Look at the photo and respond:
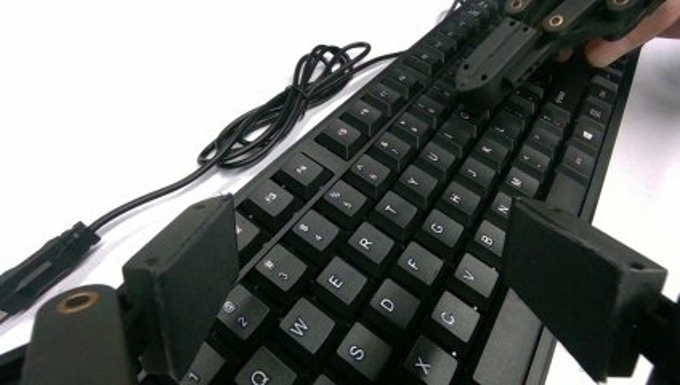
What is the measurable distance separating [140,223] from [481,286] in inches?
5.51

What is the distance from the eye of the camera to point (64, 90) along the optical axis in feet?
0.619

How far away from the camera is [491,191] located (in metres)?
0.159

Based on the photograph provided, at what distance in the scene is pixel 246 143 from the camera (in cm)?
17.4

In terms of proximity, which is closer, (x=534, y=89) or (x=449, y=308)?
(x=449, y=308)

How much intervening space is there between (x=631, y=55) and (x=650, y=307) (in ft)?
0.935

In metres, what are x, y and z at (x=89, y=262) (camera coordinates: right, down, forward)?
(-0.098, 0.027, 0.135)

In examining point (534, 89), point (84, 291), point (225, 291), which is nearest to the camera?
point (84, 291)

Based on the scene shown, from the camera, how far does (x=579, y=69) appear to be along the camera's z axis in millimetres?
227

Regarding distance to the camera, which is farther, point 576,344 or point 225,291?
point 225,291

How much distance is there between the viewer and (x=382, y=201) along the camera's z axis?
142mm

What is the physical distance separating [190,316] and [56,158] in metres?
0.143

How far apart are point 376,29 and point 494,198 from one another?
0.170 m

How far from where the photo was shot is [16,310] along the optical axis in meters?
0.119

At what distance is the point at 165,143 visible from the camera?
17.5 centimetres

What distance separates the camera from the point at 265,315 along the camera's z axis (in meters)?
0.111

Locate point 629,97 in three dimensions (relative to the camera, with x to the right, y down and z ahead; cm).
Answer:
(20.8, -6.8, 24.8)

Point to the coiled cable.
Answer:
(281, 113)
